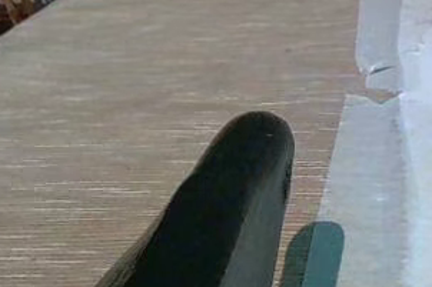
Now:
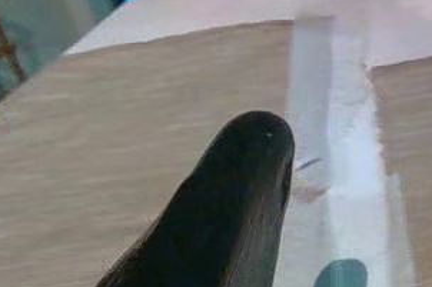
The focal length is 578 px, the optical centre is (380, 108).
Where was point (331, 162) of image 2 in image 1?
[402, 70]
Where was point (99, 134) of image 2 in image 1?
[172, 23]
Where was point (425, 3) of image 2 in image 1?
out of view
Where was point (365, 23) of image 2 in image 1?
out of view
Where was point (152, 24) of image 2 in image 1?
out of view
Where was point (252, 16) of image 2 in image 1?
out of view
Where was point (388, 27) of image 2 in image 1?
out of view
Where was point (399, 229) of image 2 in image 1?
out of view
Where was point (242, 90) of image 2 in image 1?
out of view
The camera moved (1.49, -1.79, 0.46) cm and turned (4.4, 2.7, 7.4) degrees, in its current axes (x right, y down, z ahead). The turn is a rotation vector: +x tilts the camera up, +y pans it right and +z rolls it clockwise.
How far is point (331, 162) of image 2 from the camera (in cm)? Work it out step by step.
Match in image 1: (402, 70)
Lens distortion: small
With the camera's turn undone = (402, 70) rotated by (-4.4, -2.7, -7.4) degrees = (373, 114)
Disparity in y = 114 - 162 = -48 px
Pixels from centre = 114 - 108 = 6 px
Depth = (focal length × move down - pixels from centre × move ahead) / disparity = (578 × (-1.79) - 6 × 0.46) / (-48) = (-1034.62 - 2.76) / (-48) = -1037.38 / (-48) = 21.6 cm
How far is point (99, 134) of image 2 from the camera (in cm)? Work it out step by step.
Match in image 1: (172, 23)
Lens distortion: small
With the camera's turn undone = (172, 23) rotated by (-4.4, -2.7, -7.4) degrees = (136, 96)
Disparity in y = 96 - 134 = -38 px
Pixels from centre = 96 - 108 = -12 px
Depth = (focal length × move down - pixels from centre × move ahead) / disparity = (578 × (-1.79) - (-12) × 0.46) / (-38) = (-1034.62 - (-5.52)) / (-38) = -1029.1 / (-38) = 27.1 cm
